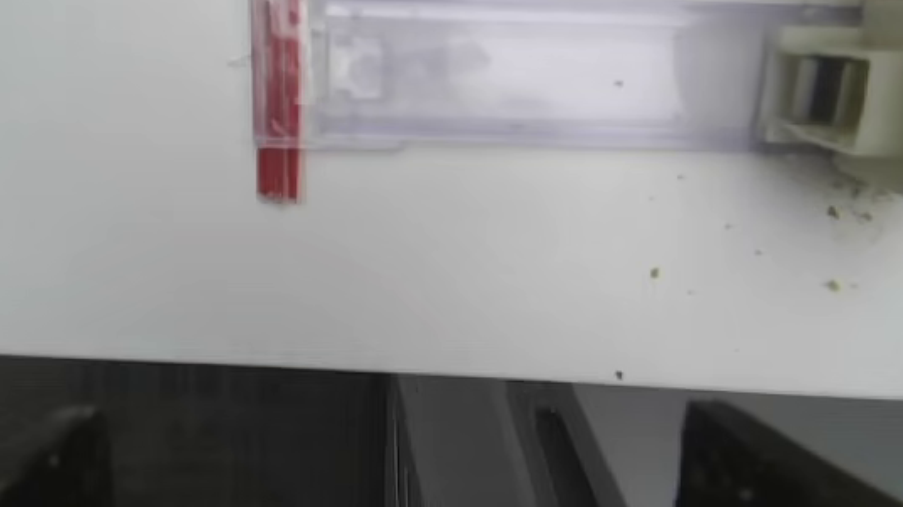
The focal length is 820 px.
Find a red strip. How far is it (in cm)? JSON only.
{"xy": [277, 51], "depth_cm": 20.0}
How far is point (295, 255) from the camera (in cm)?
21.7
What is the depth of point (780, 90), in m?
0.191
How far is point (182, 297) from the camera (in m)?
0.221
